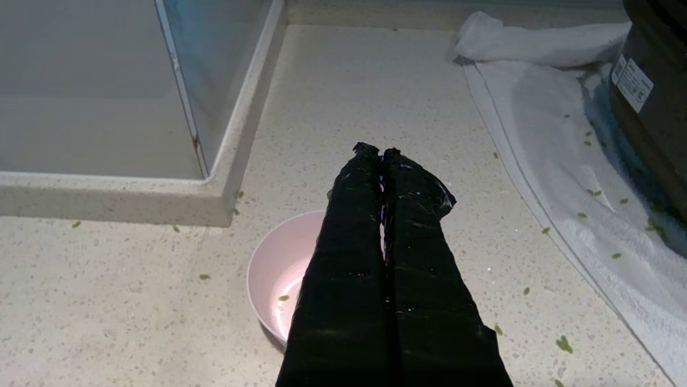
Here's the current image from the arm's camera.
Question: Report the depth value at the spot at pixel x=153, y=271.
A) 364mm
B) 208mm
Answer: A)

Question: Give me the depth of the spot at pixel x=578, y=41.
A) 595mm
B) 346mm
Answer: A)

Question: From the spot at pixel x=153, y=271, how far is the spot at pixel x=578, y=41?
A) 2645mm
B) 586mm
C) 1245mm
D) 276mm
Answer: B)

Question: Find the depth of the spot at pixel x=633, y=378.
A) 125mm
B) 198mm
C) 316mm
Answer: C)

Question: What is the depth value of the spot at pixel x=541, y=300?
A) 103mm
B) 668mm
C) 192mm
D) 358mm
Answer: D)

